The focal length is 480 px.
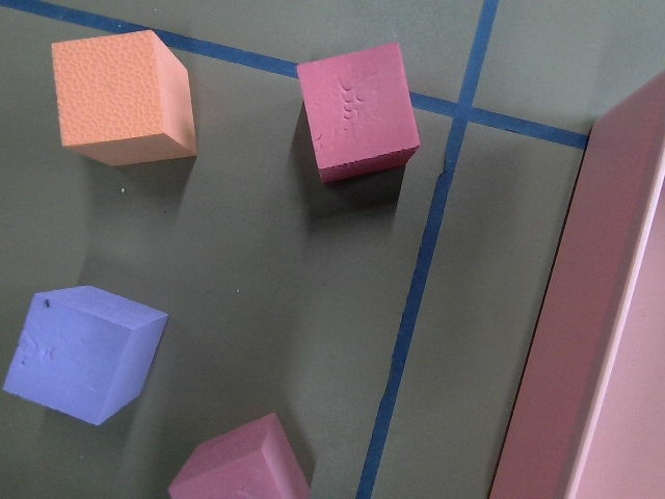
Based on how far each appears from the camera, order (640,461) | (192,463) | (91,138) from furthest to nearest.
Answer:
(640,461) > (192,463) > (91,138)

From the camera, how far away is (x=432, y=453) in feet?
1.083

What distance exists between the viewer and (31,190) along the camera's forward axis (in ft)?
1.100

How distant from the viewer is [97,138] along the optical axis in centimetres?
27.4

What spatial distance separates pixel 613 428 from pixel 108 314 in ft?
1.106

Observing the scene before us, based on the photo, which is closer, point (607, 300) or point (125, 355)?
point (607, 300)

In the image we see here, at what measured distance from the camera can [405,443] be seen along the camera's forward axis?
1.084 feet

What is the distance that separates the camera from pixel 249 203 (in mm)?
333

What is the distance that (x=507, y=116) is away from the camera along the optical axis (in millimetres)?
329

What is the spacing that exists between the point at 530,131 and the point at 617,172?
0.242 feet

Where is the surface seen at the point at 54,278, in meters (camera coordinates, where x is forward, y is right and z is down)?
(0.335, -0.195, 0.021)

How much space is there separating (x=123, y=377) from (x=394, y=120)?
0.220 metres

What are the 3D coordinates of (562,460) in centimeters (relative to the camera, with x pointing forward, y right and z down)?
(24.2, 11.5, 10.7)

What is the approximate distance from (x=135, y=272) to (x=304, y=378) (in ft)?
0.455

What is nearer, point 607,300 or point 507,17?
point 607,300

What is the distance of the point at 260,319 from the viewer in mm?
332

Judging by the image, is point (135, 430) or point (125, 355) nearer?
point (125, 355)

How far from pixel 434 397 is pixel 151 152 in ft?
0.819

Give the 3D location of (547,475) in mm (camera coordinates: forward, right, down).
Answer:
(255, 113, 121)

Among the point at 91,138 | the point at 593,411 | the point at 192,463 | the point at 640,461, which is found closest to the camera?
the point at 593,411

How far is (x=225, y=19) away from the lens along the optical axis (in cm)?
33.3

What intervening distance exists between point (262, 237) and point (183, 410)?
132mm

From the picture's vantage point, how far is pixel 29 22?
0.335m
